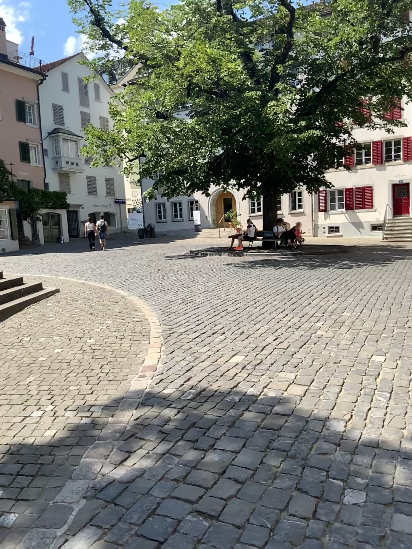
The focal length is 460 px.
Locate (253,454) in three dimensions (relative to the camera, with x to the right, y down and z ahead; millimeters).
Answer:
(288, 1129, 2836)

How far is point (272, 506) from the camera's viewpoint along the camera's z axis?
7.67ft

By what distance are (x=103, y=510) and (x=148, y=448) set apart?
64cm

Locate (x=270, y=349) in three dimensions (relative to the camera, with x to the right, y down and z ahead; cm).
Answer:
(68, 82, 487)

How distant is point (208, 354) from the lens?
483 centimetres

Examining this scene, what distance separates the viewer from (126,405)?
369cm

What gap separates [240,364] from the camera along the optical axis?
4492mm

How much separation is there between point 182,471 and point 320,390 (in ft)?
5.18

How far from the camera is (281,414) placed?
3412 mm

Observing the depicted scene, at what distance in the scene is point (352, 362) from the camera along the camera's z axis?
14.4 ft

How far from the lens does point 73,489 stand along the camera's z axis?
2615 mm

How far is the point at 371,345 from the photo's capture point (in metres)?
4.79

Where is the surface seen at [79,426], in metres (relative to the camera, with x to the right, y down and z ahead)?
(-0.94, 1.13, 3.36)

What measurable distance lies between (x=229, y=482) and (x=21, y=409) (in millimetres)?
1992

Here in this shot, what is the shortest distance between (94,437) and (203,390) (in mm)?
1063

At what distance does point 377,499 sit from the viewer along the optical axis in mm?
2357
